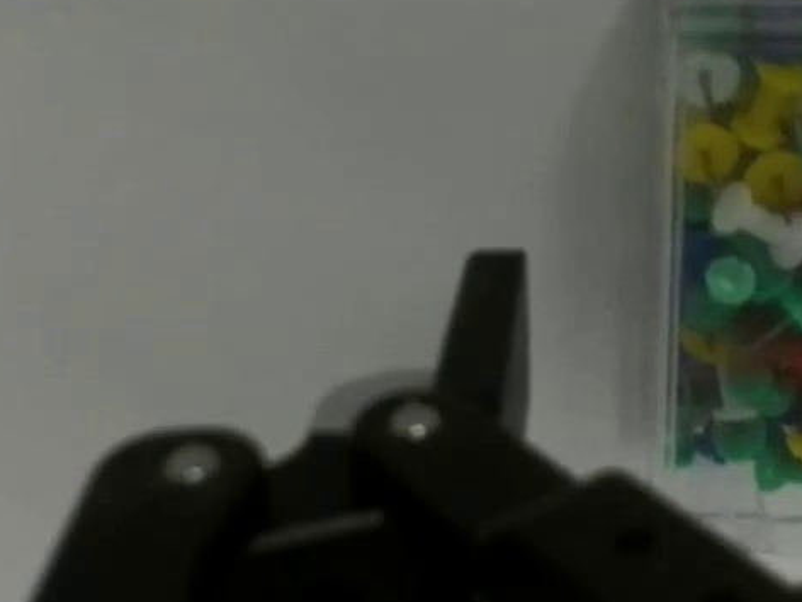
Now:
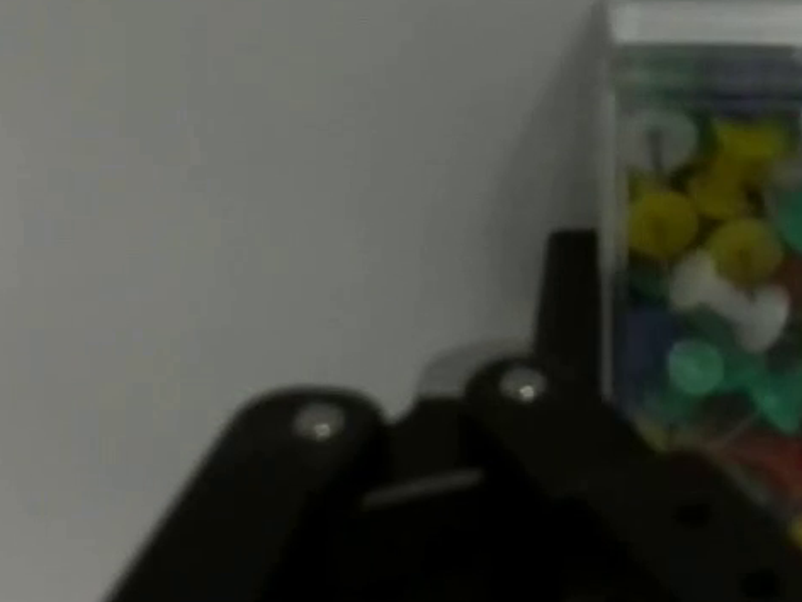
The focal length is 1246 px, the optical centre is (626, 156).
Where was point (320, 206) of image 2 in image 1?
[387, 188]
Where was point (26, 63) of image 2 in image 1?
[121, 76]
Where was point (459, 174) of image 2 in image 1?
[511, 152]
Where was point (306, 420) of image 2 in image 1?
on the gripper
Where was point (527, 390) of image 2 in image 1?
on the gripper
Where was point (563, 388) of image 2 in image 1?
on the gripper
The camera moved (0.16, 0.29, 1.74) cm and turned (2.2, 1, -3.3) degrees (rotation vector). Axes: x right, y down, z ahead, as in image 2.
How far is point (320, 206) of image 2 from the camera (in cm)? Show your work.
Same point in image 1: (387, 188)
Lens distortion: small
Without the rotation = (387, 188) rotated by (-2.2, -1, 3.3) degrees = (361, 222)
Disparity in x = 361 - 320 = 41 px
Pixels from centre = 361 - 626 = -265 px
Depth = (focal length × move right - pixels from centre × move ahead) / disparity = (1246 × 0.16 - (-265) × 1.74) / 41 = (199.36 - (-461.1)) / 41 = 660.46 / 41 = 16.1 cm
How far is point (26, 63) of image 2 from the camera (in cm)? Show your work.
Same point in image 1: (121, 76)
Lens distortion: small
Without the rotation = (121, 76) rotated by (-2.2, -1, 3.3) degrees = (101, 94)
Disparity in x = 101 - 26 = 75 px
Pixels from centre = 101 - 626 = -525 px
Depth = (focal length × move right - pixels from centre × move ahead) / disparity = (1246 × 0.16 - (-525) × 1.74) / 75 = (199.36 - (-913.5)) / 75 = 1112.86 / 75 = 14.8 cm
